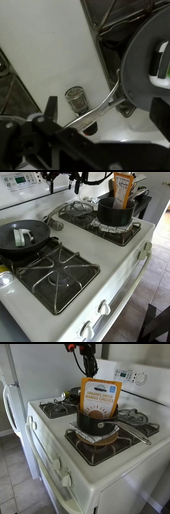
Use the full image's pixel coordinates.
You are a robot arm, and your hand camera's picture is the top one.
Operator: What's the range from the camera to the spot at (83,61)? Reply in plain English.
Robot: It's roughly 14.1 inches from the lens.
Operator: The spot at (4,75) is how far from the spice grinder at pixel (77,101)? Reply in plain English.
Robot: Looks like 6.1 inches.
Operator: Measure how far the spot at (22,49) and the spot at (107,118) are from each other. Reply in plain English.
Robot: Roughly 10.6 inches.
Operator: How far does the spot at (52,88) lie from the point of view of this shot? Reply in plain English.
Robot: That's 14.6 inches.
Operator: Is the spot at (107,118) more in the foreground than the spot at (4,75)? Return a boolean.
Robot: False
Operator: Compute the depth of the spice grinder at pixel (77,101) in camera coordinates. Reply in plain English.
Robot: Estimated at 14.2 inches.
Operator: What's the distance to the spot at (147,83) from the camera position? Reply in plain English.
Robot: 14.2 inches.
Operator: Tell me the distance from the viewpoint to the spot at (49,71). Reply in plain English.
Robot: Roughly 13.8 inches from the viewpoint.
